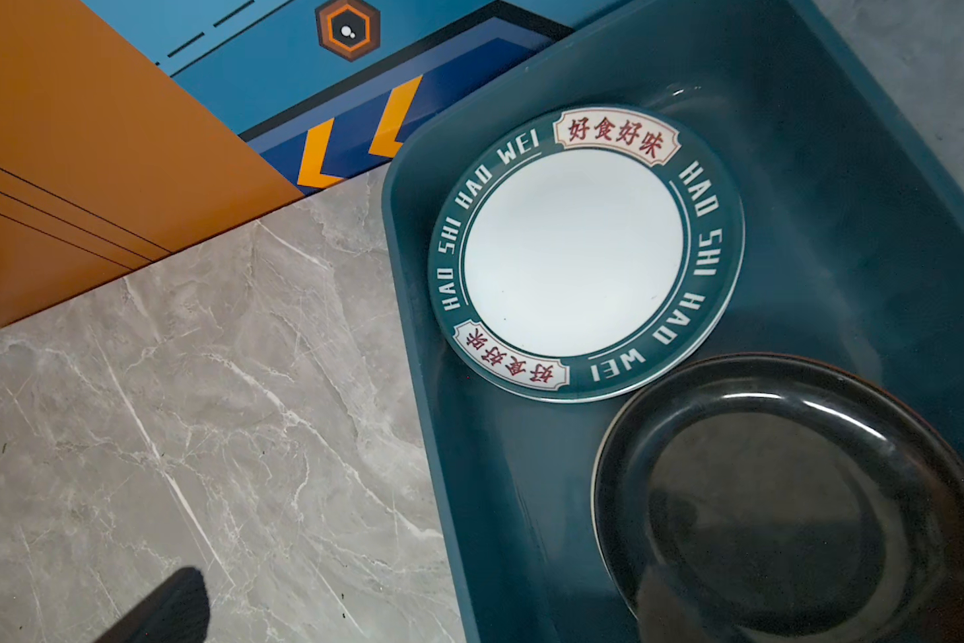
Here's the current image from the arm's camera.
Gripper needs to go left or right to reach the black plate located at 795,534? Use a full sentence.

In this image, the black plate located at 795,534 sits on the gripper's right.

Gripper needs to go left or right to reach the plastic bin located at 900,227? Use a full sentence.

In this image, the plastic bin located at 900,227 sits on the gripper's right.

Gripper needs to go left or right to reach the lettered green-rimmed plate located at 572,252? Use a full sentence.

In this image, the lettered green-rimmed plate located at 572,252 sits on the gripper's right.

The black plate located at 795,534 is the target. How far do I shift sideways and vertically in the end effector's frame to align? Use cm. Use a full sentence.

To center the black plate located at 795,534 on the tool axis, the gripper moves 18 centimetres to the right and 9 centimetres down.

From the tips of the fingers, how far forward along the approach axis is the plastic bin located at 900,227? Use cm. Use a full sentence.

The plastic bin located at 900,227 lies ahead of the gripper tips, along the gripper axis, by 14 centimetres.

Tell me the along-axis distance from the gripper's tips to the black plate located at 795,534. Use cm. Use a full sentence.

In the pointing direction, the distance still to close between the jaws and the black plate located at 795,534 is 9 centimetres.

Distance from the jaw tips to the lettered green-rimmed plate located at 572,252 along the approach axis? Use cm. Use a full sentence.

The remaining forward travel before the fingers are even with the lettered green-rimmed plate located at 572,252 is 22 centimetres.

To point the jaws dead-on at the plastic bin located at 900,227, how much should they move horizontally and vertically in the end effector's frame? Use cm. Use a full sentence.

The in-plane displacement from the gripper axis to the plastic bin located at 900,227 amounts to 22 centimetres to the right and 4 centimetres up.

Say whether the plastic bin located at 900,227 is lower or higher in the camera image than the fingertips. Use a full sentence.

The plastic bin located at 900,227 is higher in the camera image.

